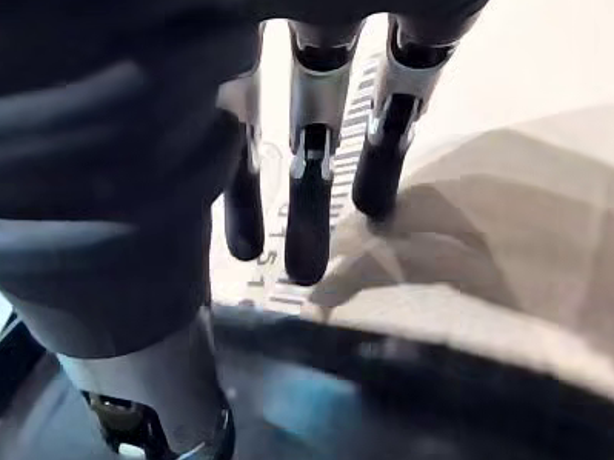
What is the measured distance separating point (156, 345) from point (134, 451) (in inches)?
1.11

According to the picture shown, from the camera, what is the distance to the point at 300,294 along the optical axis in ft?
0.536

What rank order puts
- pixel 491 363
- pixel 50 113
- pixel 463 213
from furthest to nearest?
pixel 463 213, pixel 491 363, pixel 50 113

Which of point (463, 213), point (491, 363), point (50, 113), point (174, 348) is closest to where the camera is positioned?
point (50, 113)

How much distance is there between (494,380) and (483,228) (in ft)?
0.138

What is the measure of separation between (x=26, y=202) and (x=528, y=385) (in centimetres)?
10.9

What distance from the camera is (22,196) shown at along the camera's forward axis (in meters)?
0.052

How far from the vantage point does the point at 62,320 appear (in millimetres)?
58

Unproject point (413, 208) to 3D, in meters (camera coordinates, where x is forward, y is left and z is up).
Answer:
(0.153, -0.033, 0.006)

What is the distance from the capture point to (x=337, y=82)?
12.0 centimetres

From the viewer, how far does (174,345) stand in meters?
0.068

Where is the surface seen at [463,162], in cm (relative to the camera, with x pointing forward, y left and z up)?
(15.0, -4.6, 2.0)

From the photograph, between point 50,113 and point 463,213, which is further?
point 463,213

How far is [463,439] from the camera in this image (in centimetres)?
11.6

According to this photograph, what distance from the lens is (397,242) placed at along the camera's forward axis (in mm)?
151

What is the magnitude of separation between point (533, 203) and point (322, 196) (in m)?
0.058

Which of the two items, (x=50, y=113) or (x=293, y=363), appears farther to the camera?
(x=293, y=363)

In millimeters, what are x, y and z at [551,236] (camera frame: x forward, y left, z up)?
(124, -60, -2)

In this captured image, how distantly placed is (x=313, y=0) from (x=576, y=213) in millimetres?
91

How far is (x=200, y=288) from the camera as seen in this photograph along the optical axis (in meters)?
0.070

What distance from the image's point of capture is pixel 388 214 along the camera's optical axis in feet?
0.514

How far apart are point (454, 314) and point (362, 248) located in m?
0.039
